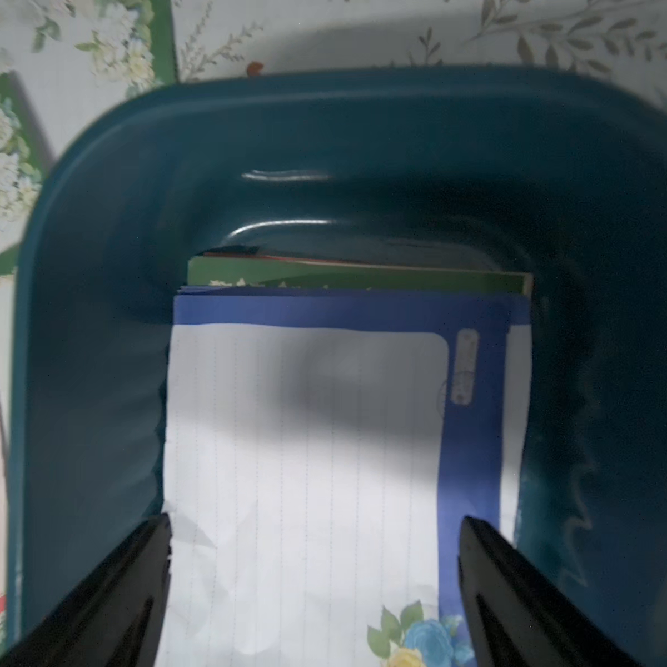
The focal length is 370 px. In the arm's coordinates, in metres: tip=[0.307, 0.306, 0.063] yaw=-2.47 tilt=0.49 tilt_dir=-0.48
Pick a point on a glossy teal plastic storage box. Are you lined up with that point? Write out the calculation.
Glossy teal plastic storage box: at (310, 179)
Going straight down, the gripper lands at: (343, 478)
Gap right in the image: about -0.011 m
Gap up in the image: about 0.096 m
Image right, in the arm's axes = (cos(yaw), sin(yaw)) = (cos(-2.47), sin(-2.47)) = (-0.783, -0.622)
Image up, in the arm's axes = (-sin(yaw), cos(yaw)) = (0.622, -0.783)
Move = gap right * image right + gap up * image up = -0.011 * (-0.783, -0.622) + 0.096 * (0.622, -0.783) = (0.068, -0.068) m
Goal = tip + move = (0.307, 0.306) + (0.068, -0.068) = (0.375, 0.238) m
Length of the move = sqrt(0.068^2 + (-0.068)^2) = 0.096 m
Lined up (within 0.02 m)? 0.096 >= 0.02, so no
